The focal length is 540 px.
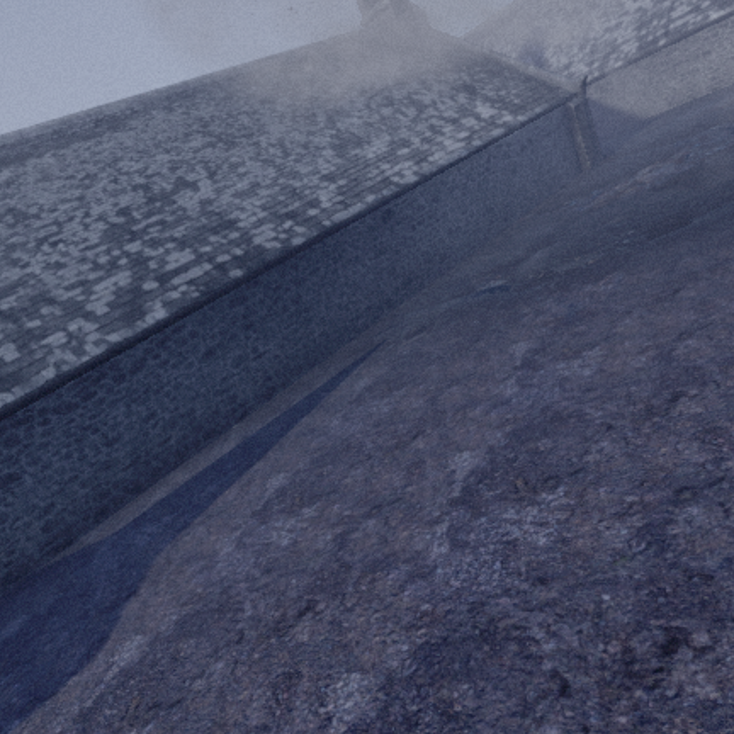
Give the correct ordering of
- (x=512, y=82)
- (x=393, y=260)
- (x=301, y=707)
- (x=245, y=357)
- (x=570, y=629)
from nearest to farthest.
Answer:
(x=570, y=629), (x=301, y=707), (x=245, y=357), (x=393, y=260), (x=512, y=82)

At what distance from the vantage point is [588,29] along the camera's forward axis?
31962mm

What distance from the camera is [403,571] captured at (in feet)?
18.0

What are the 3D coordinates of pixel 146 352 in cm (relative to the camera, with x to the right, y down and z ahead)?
(-471, -28, 1134)

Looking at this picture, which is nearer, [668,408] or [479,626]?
[479,626]

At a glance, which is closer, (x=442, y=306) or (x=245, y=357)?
(x=245, y=357)

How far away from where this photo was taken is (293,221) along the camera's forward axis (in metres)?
14.6

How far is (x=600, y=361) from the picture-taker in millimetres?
7887

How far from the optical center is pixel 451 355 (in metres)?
10.6

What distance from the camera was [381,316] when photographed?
15.8 metres

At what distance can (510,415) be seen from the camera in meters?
7.53

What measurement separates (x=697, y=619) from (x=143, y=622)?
602 cm

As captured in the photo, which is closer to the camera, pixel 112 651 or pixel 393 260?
pixel 112 651

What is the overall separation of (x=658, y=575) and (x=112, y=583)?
24.0 ft

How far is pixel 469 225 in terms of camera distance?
18.7 metres

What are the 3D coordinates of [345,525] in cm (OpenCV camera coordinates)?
(-28, 201, 670)

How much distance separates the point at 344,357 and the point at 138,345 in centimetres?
495

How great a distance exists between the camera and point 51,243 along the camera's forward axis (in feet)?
41.8

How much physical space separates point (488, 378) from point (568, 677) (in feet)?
18.3

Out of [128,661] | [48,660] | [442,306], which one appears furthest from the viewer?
[442,306]

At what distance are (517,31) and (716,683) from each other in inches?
1606

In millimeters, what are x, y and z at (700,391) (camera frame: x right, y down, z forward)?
(3656, 299, 6256)

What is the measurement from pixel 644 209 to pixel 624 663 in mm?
12929
